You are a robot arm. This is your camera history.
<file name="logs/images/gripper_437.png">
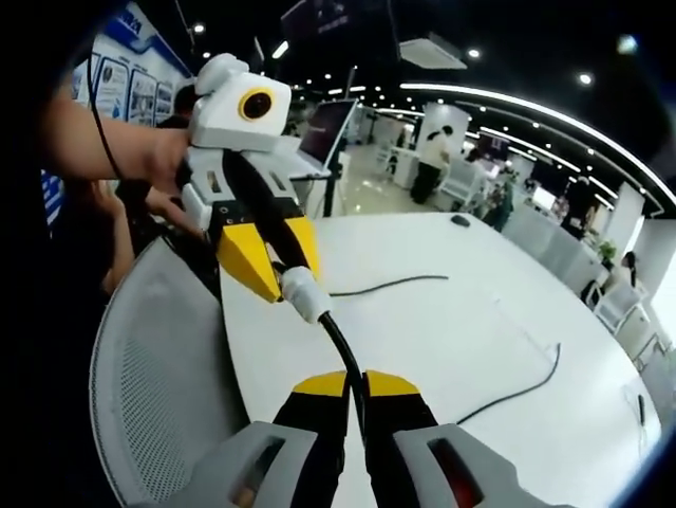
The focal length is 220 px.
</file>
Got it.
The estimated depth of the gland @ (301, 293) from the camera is 12 cm.
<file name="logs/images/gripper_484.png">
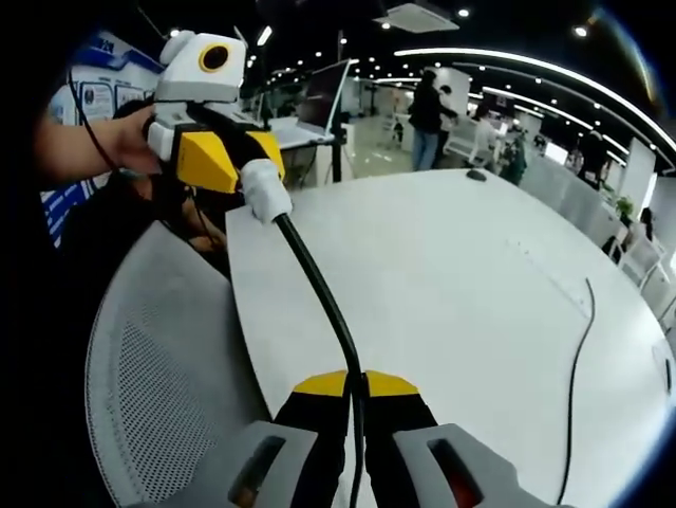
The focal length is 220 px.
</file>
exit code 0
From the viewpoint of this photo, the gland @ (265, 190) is 9 cm away.
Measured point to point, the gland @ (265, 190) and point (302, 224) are 39 cm apart.
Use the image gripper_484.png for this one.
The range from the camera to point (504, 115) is 228 cm.
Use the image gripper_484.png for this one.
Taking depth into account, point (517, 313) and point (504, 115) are 380 cm apart.
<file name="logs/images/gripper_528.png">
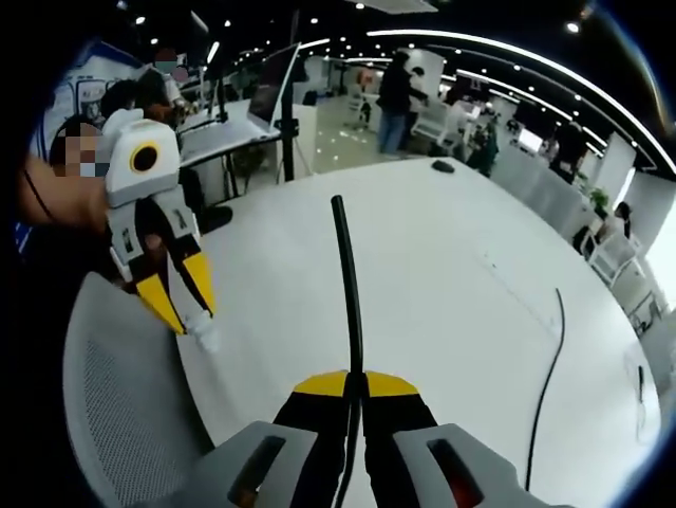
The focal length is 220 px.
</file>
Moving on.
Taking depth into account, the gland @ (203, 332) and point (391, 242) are 38 cm apart.
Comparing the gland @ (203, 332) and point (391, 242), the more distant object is point (391, 242).
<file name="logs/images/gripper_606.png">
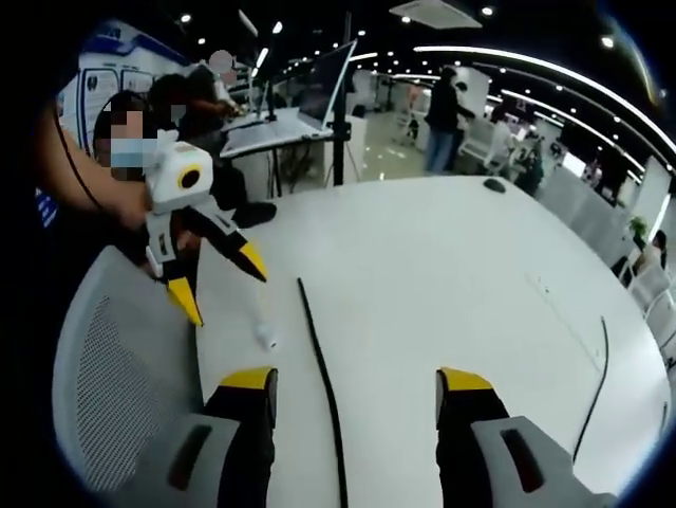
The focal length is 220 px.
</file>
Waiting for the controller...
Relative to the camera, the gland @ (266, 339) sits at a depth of 26 cm.
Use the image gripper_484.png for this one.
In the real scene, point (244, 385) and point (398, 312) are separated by 23 cm, point to point.
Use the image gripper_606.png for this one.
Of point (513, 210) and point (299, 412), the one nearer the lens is point (299, 412).
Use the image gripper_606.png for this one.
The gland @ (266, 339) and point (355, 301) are 13 cm apart.
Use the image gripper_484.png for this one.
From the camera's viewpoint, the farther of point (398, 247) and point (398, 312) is point (398, 247).
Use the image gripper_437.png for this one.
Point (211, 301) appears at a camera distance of 34 cm.
